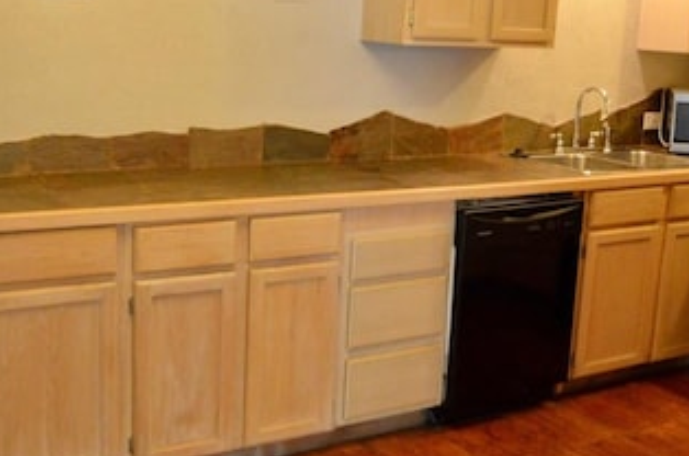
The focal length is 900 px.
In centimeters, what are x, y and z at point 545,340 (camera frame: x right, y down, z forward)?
(75, 43, 349)

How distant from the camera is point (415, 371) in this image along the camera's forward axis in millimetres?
3221

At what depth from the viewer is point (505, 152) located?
13.3 feet

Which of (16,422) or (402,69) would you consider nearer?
(16,422)

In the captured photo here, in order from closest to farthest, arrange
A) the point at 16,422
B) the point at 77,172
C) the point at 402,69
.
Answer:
the point at 16,422
the point at 77,172
the point at 402,69

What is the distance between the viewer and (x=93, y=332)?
2555 mm

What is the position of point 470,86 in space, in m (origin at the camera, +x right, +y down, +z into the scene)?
(0.54, -0.61, 3.90)

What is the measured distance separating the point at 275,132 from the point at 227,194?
2.19 ft

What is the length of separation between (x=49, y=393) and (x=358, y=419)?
42.9 inches

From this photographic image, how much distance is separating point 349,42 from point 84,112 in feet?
3.58

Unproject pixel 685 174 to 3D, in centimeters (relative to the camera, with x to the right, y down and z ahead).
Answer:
(138, -22, 376)

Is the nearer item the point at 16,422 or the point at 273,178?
the point at 16,422

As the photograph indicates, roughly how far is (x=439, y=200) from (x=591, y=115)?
1538 mm

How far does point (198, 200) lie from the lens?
8.75 feet

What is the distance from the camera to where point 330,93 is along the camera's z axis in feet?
11.5

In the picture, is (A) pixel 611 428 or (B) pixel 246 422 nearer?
(B) pixel 246 422

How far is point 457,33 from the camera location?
3.41 metres

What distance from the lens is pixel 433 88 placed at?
12.4 feet

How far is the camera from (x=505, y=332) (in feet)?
11.1

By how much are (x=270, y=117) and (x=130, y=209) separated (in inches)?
38.6

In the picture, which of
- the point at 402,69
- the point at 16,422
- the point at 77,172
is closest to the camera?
the point at 16,422

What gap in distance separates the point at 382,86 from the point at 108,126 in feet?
3.79

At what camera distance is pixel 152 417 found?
2705 millimetres
